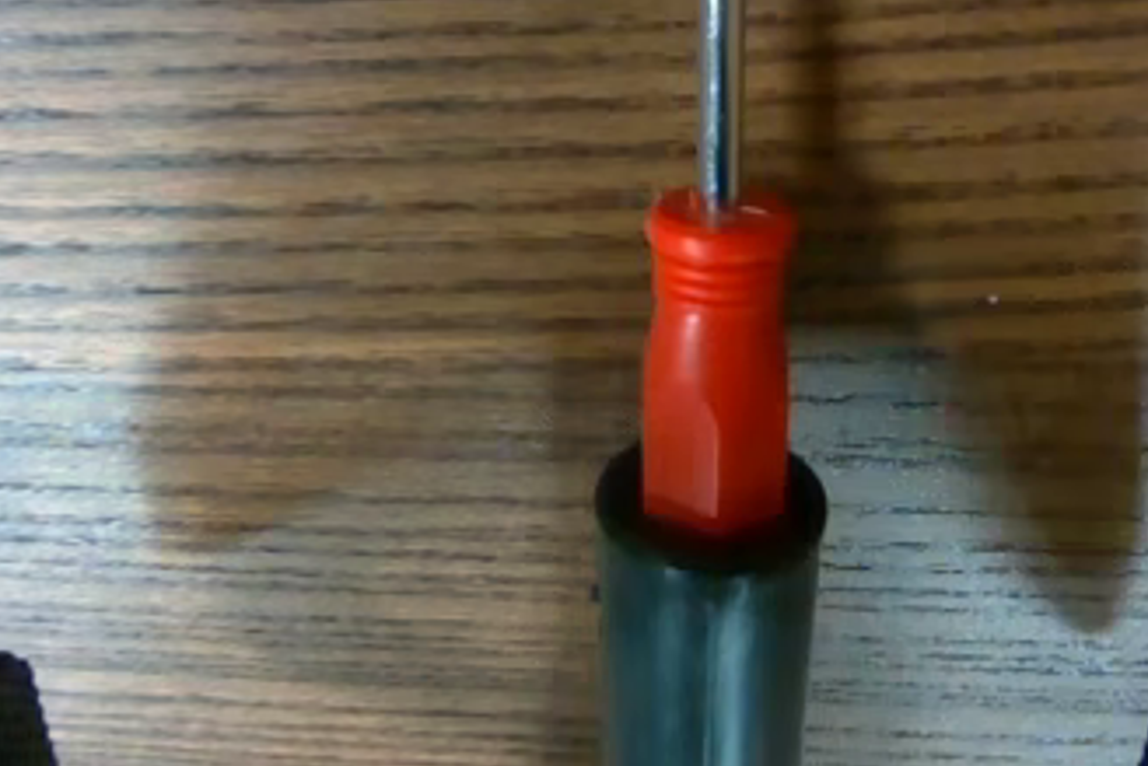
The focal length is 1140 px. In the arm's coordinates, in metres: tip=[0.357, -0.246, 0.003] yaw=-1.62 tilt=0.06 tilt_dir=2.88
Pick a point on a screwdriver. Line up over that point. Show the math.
Screwdriver: at (705, 494)
Where the gripper would land: (596, 716)
Error right in the picture ≈ 0.008 m
Error up in the picture ≈ 0.024 m
Picture right, in the arm's axes = (cos(yaw), sin(yaw)) = (cos(-1.62), sin(-1.62)) = (-0.049, -0.999)
Picture up, in the arm's axes = (-sin(yaw), cos(yaw)) = (0.999, -0.049)
Move = error right · picture right + error up · picture up = 0.008 · (-0.049, -0.999) + 0.024 · (0.999, -0.049) = (0.024, -0.009) m
Target = tip + move = (0.357, -0.246) + (0.024, -0.009) = (0.381, -0.255) m
Distance to move = √(0.024² + (-0.009)²) = 0.026 m
Lined up already (within 0.02 m)? 0.026 ≥ 0.02, so no
